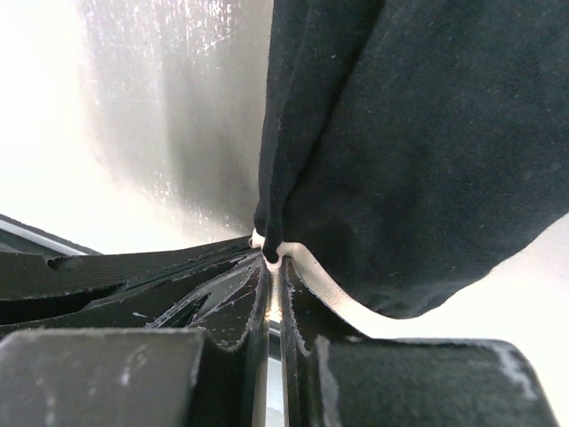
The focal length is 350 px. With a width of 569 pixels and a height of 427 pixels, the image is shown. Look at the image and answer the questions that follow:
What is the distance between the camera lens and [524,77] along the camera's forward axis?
0.088 m

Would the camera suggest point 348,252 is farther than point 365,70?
Yes

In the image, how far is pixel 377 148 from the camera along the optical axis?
110mm

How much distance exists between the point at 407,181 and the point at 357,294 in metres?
0.052

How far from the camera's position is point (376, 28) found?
0.090m

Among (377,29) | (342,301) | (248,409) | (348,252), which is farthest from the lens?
(342,301)

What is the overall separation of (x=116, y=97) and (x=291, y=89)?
0.083m

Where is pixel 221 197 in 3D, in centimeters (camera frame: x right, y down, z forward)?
(-2.8, -0.8, 15.7)

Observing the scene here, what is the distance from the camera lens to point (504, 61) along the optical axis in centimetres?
8.8

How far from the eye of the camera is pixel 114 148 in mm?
162

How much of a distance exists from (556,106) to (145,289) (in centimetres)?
13.0

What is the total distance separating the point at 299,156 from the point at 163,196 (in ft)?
0.277

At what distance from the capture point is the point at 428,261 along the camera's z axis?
121 millimetres

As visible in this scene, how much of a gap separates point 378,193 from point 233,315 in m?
0.064

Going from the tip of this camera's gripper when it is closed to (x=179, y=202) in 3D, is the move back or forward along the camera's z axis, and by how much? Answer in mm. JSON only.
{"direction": "forward", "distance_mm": 20}

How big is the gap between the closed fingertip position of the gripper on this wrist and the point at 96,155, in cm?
10.3

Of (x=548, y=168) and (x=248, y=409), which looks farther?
(x=548, y=168)

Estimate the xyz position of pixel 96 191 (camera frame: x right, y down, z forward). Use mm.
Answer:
(-101, -13, 187)

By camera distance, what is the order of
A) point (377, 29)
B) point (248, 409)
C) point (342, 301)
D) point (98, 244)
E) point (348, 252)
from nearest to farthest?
point (248, 409) → point (377, 29) → point (348, 252) → point (342, 301) → point (98, 244)

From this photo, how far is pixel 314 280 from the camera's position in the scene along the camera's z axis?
0.153 metres

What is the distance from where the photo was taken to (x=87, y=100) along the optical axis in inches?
5.88

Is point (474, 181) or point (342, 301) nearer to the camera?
point (474, 181)

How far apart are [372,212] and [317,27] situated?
0.062 metres

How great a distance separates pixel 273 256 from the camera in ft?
0.466

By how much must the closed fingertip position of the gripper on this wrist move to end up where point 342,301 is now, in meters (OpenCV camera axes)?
(0.031, 0.020, 0.017)

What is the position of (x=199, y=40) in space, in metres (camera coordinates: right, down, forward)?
(-0.029, -0.059, 0.116)

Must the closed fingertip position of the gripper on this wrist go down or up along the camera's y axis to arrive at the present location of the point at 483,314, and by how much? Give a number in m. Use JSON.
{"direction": "down", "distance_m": 0.021}
